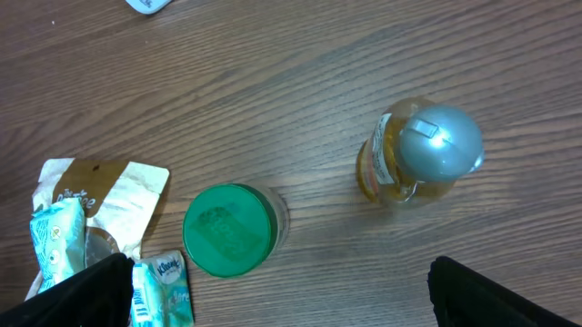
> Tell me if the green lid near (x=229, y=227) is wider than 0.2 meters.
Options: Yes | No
No
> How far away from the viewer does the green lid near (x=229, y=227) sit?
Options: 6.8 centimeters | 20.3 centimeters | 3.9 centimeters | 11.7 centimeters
20.3 centimeters
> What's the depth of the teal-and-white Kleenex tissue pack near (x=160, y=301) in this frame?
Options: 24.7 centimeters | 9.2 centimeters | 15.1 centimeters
24.7 centimeters
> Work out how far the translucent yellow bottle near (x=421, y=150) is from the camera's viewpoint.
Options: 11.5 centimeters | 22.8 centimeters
11.5 centimeters
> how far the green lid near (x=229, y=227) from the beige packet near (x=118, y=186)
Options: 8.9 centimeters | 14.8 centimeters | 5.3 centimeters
14.8 centimeters
